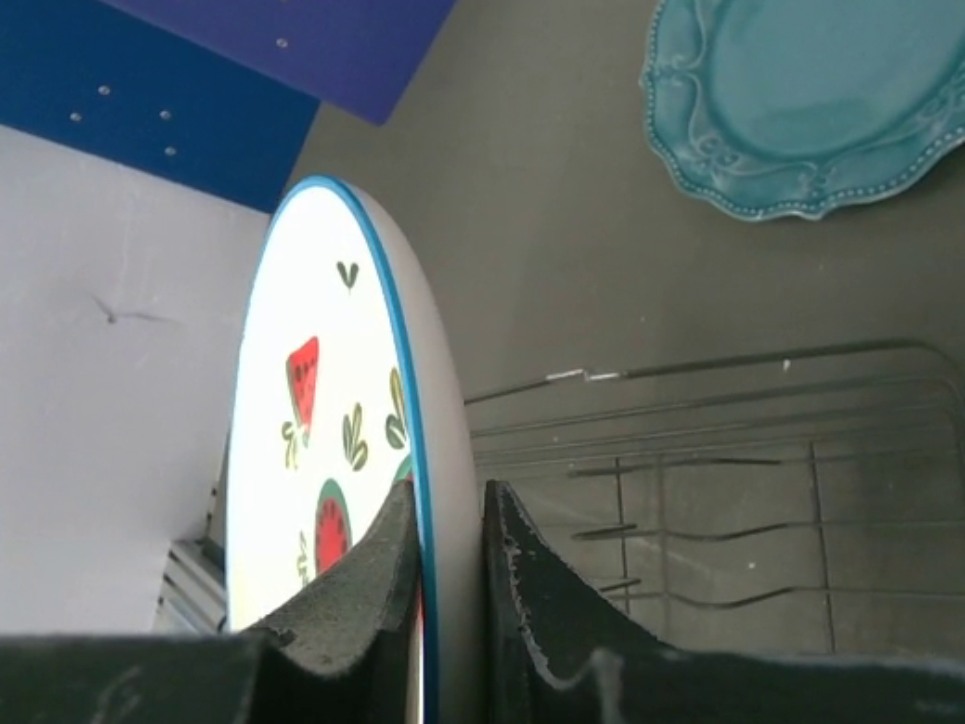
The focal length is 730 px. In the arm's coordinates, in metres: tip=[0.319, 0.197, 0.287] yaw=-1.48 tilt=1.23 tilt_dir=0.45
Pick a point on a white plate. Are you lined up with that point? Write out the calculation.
White plate: pixel (349, 400)
Going straight down, the gripper lands at: (868, 527)
Error right in the image ≈ -0.058 m
Error up in the image ≈ 0.029 m
Image right, in the arm's axes = (cos(yaw), sin(yaw)) = (cos(-1.48), sin(-1.48)) = (0.091, -0.996)
Image up, in the arm's axes = (-sin(yaw), cos(yaw)) = (0.996, 0.091)
Move = error right × image right + error up × image up = -0.058 × (0.091, -0.996) + 0.029 × (0.996, 0.091) = (0.024, 0.060) m
Target = tip + move = (0.319, 0.197) + (0.024, 0.060) = (0.343, 0.257) m
Distance to move = √(0.024² + 0.060²) = 0.065 m
Lined up (within 0.02 m)? 0.065 ≥ 0.02, so no
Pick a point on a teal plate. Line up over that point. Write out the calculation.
Teal plate: pixel (815, 75)
Going straight down, the gripper lands at: (868, 527)
Error right in the image ≈ 0.001 m
Error up in the image ≈ 0.233 m
Image right, in the arm's axes = (cos(yaw), sin(yaw)) = (cos(-1.48), sin(-1.48)) = (0.091, -0.996)
Image up, in the arm's axes = (-sin(yaw), cos(yaw)) = (0.996, 0.091)
Move = error right × image right + error up × image up = 0.001 × (0.091, -0.996) + 0.233 × (0.996, 0.091) = (0.232, 0.020) m
Target = tip + move = (0.319, 0.197) + (0.232, 0.020) = (0.551, 0.217) m
Distance to move = √(0.232² + 0.020²) = 0.233 m
Lined up already (within 0.02 m)? 0.233 ≥ 0.02, so no
